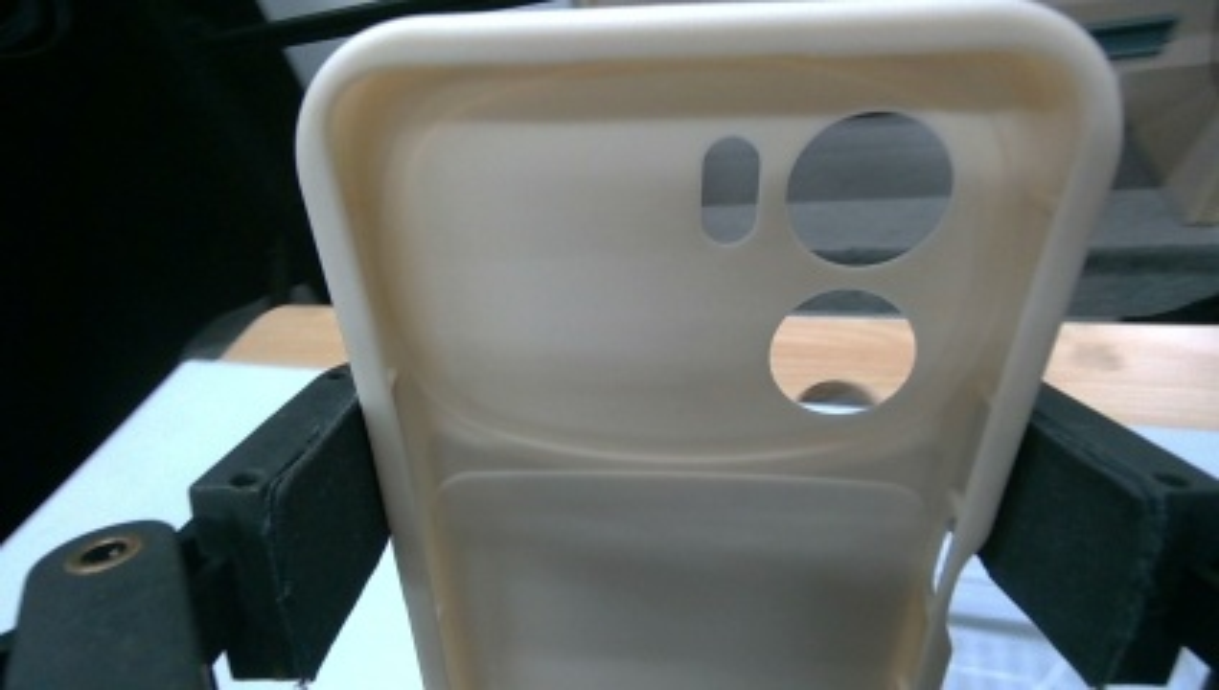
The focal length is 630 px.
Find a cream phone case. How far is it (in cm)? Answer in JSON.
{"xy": [691, 401], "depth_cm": 7.5}
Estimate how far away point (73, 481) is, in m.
0.478
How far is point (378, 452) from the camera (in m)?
0.075
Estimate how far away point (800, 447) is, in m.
0.077
